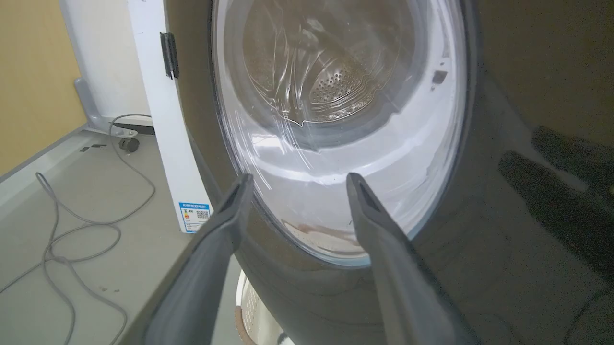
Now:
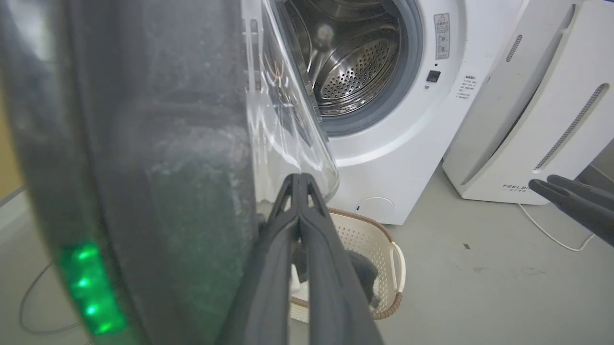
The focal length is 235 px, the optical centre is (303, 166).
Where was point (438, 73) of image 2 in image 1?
[444, 73]
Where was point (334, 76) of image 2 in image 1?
[323, 79]
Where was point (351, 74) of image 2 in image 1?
[339, 77]
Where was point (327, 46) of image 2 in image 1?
[314, 47]
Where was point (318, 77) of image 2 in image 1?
[306, 80]
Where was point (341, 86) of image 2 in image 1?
[330, 90]
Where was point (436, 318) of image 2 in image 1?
out of view
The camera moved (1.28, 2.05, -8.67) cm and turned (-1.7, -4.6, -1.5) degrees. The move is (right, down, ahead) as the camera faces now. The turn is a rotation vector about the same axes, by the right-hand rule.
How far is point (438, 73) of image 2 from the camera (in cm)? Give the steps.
Match in image 1: (444, 73)
Lens distortion: small
Corrected for the turn = (444, 73) rotated by (1.7, 4.6, 1.5) degrees = (476, 64)
Shift in x = 476 - 438 = 38 px
Pixels from centre = 476 - 303 = 173 px
Depth = (focal length * move right - pixels from centre * move ahead) / shift = (235 * 1.28 - 173 * (-8.67)) / 38 = (300.8 - (-1499.91)) / 38 = 1800.71 / 38 = 47.4 cm
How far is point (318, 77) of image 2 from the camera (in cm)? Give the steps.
Match in image 1: (306, 80)
Lens distortion: small
Corrected for the turn = (306, 80) rotated by (1.7, 4.6, 1.5) degrees = (327, 72)
Shift in x = 327 - 318 = 9 px, too small to triangulate
Estimated depth: about 84.7 cm
